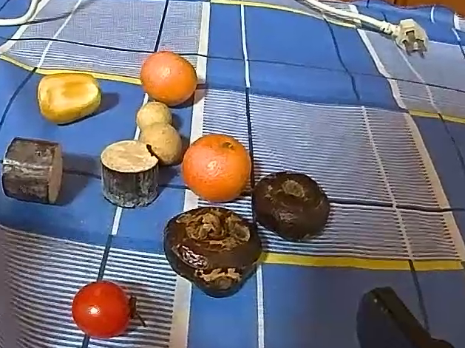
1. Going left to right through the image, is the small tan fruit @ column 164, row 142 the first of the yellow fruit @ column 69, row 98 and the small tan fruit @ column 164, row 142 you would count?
No.
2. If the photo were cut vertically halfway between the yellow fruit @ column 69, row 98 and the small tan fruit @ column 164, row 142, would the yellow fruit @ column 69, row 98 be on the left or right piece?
Left.
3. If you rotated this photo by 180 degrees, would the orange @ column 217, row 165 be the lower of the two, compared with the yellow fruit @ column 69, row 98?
No.
